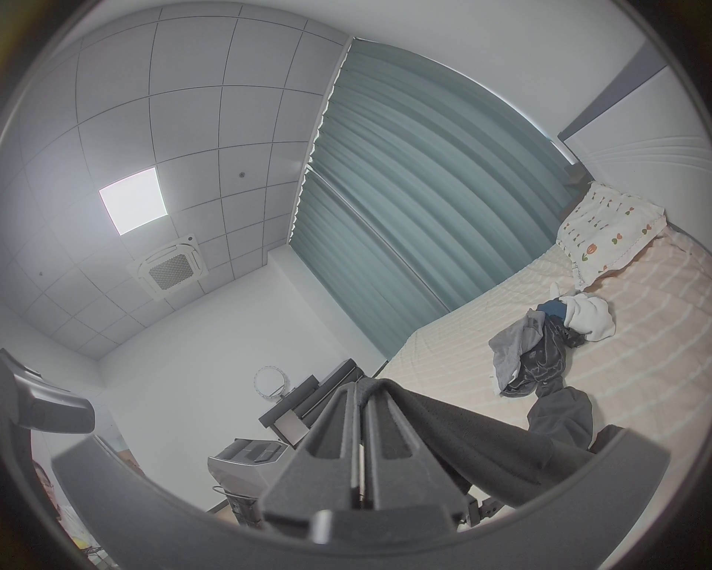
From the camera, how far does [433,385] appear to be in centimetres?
85.6

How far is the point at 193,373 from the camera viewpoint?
228.5cm

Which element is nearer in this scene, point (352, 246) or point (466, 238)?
point (466, 238)

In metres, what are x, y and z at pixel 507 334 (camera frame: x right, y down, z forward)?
(0.513, 0.166, 0.532)

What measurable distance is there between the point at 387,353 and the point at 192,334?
10.857ft

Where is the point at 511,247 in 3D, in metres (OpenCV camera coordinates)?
(1.285, -0.310, 1.298)

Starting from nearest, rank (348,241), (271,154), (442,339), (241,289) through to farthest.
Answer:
(442,339) < (271,154) < (348,241) < (241,289)

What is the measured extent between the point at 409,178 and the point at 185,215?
2406 millimetres

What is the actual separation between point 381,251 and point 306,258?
65.82 inches

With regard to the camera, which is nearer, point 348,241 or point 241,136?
point 241,136

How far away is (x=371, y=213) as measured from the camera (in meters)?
2.092

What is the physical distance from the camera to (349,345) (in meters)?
3.123

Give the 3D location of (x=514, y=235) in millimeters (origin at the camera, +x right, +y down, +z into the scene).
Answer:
(1277, -400, 1243)

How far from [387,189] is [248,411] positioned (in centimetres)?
350.7

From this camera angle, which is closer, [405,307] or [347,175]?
[347,175]

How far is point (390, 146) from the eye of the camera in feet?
5.148

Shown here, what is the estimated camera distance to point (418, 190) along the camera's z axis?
1.627 metres

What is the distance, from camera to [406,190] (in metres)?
1.702

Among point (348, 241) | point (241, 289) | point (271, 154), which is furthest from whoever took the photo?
point (241, 289)

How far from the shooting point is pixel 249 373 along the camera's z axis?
2.624 metres

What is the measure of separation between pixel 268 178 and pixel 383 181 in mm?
1465

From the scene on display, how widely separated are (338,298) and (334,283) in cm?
29.4

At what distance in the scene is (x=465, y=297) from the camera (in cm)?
179.2
